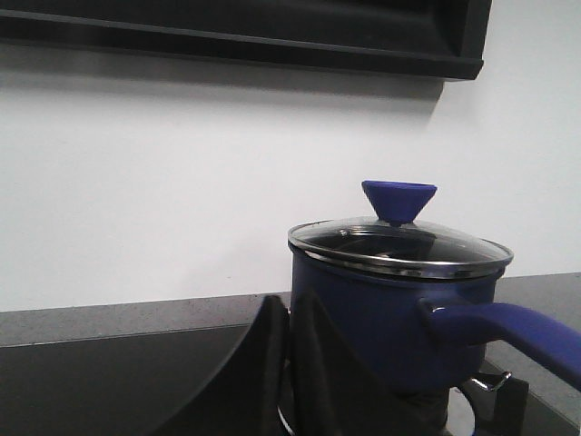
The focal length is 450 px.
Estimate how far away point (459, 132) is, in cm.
66.0
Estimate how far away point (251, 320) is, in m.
0.540
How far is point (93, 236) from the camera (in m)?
0.542
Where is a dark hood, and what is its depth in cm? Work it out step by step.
Pixel: (272, 37)
Edges: (18, 39), (485, 39)
Size in pixels = 485 - 18 = 467 px
Physical size: about 52.2 cm
Distance = focal length * physical size / size in pixels = 450 * 52.2 / 467 = 50.3 cm
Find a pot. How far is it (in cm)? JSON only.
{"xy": [381, 314], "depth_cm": 29.3}
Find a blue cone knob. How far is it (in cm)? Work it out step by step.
Pixel: (398, 200)
Edges: (397, 226), (399, 182)
Size in pixels = sqrt((399 - 397)^2 + (226 - 182)^2) = 44 px
Physical size: about 3.5 cm
Distance = focal length * physical size / size in pixels = 450 * 3.5 / 44 = 35.8 cm
